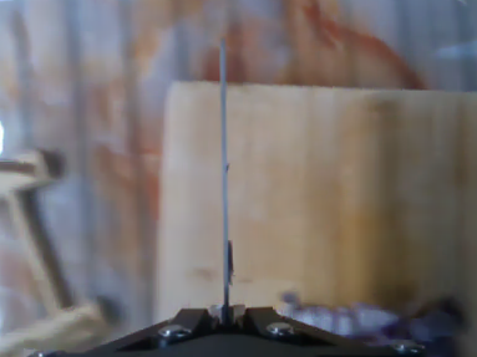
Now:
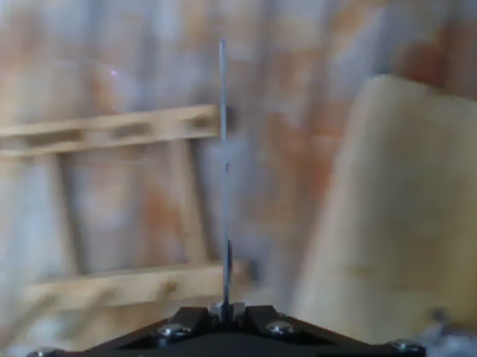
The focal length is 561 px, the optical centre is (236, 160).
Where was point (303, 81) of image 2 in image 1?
[117, 109]
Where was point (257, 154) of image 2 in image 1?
[91, 188]
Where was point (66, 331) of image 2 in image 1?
out of view
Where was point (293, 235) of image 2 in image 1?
[143, 258]
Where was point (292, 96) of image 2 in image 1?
[110, 125]
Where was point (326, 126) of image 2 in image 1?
[148, 144]
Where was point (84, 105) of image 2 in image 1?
out of view
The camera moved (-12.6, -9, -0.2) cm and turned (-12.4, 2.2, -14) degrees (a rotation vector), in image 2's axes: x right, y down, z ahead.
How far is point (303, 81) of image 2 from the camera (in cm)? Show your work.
Same point in image 1: (117, 109)
Lens distortion: small
Corrected for the turn = (117, 109) rotated by (12.4, -2.2, 14) degrees = (120, -50)
Parallax in x = 120 − 303 = -183 px
Pixels from centre = 120 − 236 = -116 px
Depth = (focal length × move right − pixels from centre × move ahead) / parallax = (561 × (-12.6) − (-116) × (-0.2)) / (-183) = (-7068.6 − 23.2) / (-183) = -7091.8 / (-183) = 38.8 cm
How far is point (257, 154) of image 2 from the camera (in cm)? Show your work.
Same point in image 1: (91, 188)
Lens distortion: small
Corrected for the turn = (91, 188) rotated by (12.4, -2.2, 14) degrees = (77, 26)
Parallax in x = 77 − 257 = -180 px
Pixels from centre = 77 − 236 = -159 px
Depth = (focal length × move right − pixels from centre × move ahead) / parallax = (561 × (-12.6) − (-159) × (-0.2)) / (-180) = (-7068.6 − 31.8) / (-180) = -7100.4 / (-180) = 39.4 cm
